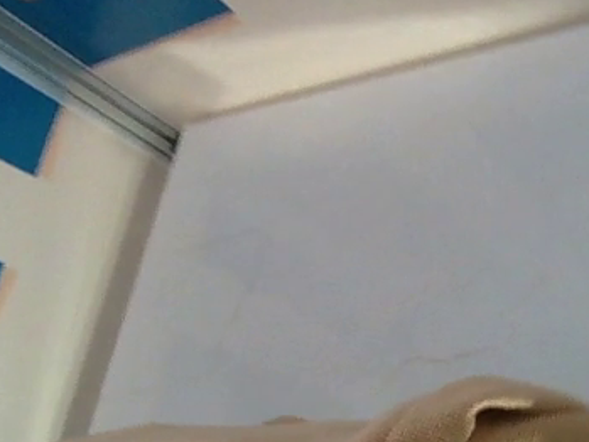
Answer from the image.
Is point [463, 29] more in the foreground than point [98, 287]?
[1] Yes
[2] No
[1]
Say the depth of point [255, 16].
[1] 1.571 m
[2] 0.659 m
[3] 1.017 m
[2]
What's the depth to point [562, 176]?
[1] 0.242 m
[2] 0.117 m
[3] 0.498 m
[3]
Could you check if point [434, 186] is closer to the camera than 0.4 m?
[1] No
[2] Yes
[1]
